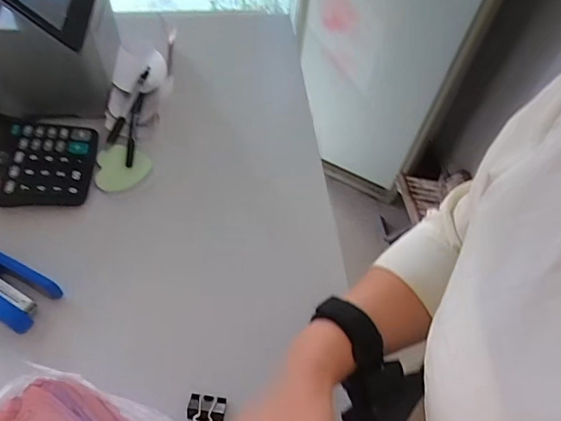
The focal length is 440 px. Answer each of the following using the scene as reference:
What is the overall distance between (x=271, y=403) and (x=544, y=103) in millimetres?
248

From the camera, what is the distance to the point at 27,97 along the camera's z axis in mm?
529

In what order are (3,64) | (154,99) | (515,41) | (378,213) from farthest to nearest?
(378,213) > (515,41) > (154,99) > (3,64)

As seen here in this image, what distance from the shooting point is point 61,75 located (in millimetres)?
504

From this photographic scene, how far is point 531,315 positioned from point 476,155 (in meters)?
1.367

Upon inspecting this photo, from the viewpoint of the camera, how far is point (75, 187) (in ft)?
1.598

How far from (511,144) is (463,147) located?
127.5 centimetres

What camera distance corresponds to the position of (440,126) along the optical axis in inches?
58.94

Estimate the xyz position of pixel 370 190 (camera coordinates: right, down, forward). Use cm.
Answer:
(32.0, -7.3, 162.3)

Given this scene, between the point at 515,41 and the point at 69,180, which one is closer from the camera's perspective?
the point at 69,180

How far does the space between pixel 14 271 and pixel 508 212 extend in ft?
1.392

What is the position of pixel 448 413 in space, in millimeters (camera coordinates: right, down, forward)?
(84, 102, 227)

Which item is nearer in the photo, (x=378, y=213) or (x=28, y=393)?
(x=28, y=393)

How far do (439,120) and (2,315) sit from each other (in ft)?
4.514

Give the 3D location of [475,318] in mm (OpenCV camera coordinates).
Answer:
(98, 55, 231)

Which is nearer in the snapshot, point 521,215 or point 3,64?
point 521,215

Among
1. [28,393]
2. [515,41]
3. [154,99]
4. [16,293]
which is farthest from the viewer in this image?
[515,41]

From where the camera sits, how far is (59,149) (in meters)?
0.508

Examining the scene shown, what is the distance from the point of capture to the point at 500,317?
0.722ft

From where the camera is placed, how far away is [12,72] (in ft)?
1.631

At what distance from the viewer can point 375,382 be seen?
1.053 feet

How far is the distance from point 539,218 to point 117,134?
475 millimetres

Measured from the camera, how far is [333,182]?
1.616 metres
